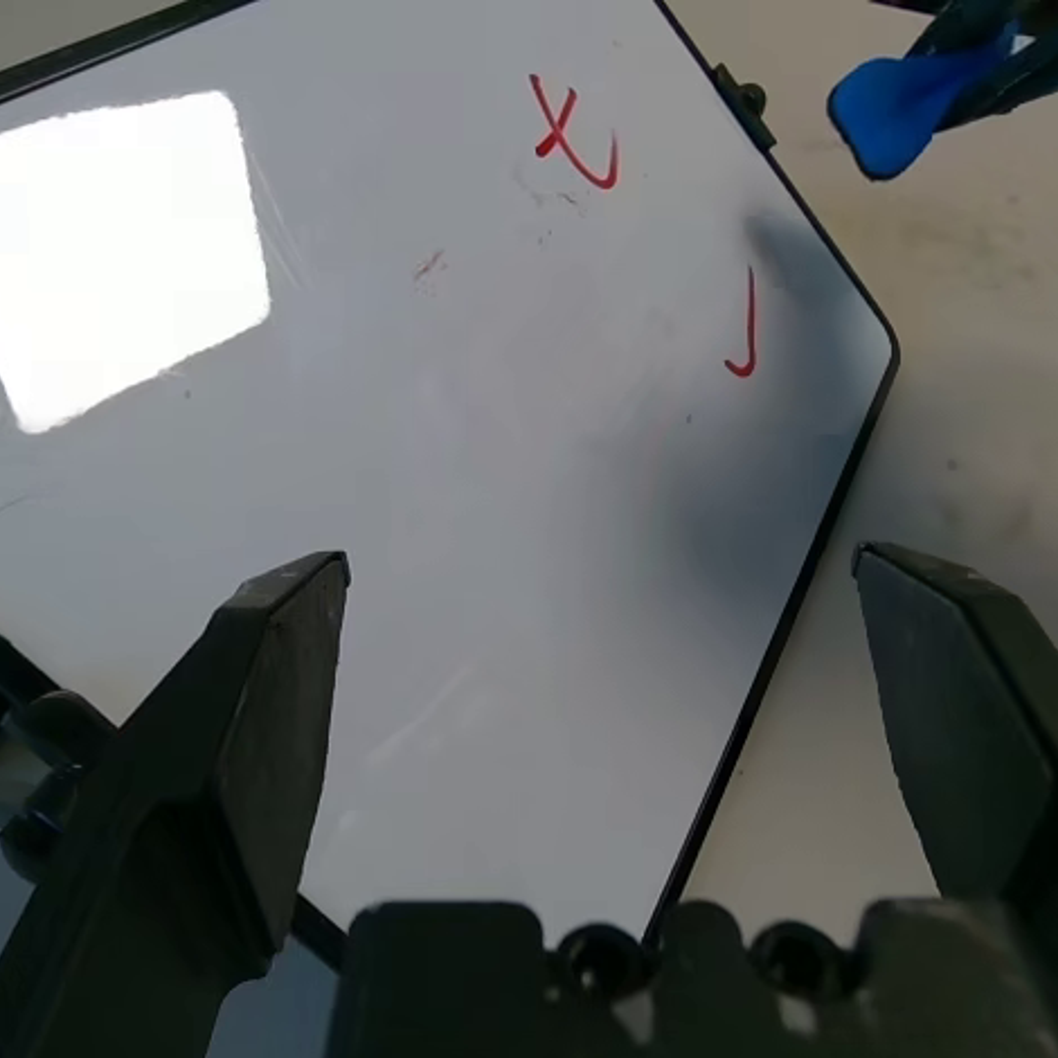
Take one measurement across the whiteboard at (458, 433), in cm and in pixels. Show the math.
Actual size ≈ 20.2 cm
Endpoints: (48, 85), (754, 683)
Apparent size = √((754 - 48)² + (683 - 85)²) = 925 px
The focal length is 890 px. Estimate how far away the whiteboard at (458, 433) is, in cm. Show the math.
Depth = focal length · actual size / apparent size = 890 · 20.2 / 925 = 19.4 cm
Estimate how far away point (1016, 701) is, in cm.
8.2
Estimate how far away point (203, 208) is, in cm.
17.4
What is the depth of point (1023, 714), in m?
0.081
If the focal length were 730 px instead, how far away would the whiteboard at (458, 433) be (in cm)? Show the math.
Depth = focal length · actual size / apparent size = 730 · 20.2 / 925 = 15.9 cm
